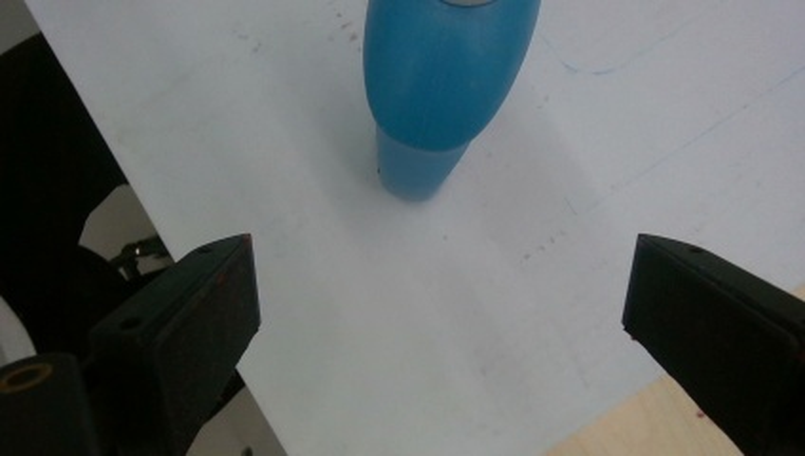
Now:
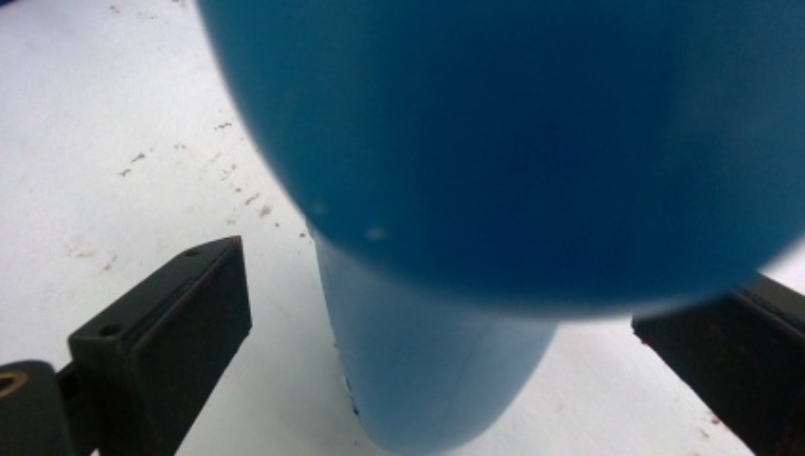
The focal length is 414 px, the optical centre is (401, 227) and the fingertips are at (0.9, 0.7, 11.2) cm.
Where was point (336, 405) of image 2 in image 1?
[368, 166]
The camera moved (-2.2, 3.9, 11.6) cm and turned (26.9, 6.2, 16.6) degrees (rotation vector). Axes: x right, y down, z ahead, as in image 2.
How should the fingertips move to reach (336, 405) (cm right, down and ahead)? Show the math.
Match in image 1: (368, 166)
Lens distortion: small, but there's too little parallax to triangulate reliably
Estimated depth ~ 15.0 cm
Right of the camera = (x - centre x) * depth / focal length = (336 - 401) * 15.0 / 414 = -2.4 cm
Down from the camera = (y - centre y) * depth / focal length = (405 - 227) * 15.0 / 414 = 6.4 cm
From the fingertips = (right, down, depth) - fingertips = (-2.4, 6.4, 15.0) - (0.9, 0.7, 11.2) = (-3.3, 5.7, 3.8) cm
Is that point where the fingertips would close? no
